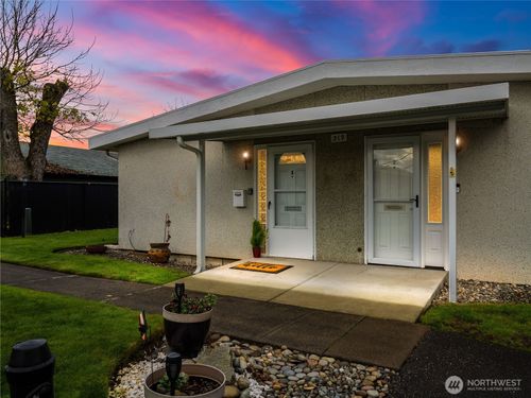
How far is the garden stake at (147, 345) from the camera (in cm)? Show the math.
Endpoints: (141, 309), (151, 373)
Actual size: about 31.2 cm
Size in pixels = sqrt((151 - 141)^2 + (373 - 309)^2) = 65 px
Focal length: about 400 px
Distance from the camera = focal length * actual size / size in pixels = 400 * 31.2 / 65 = 192.0 cm
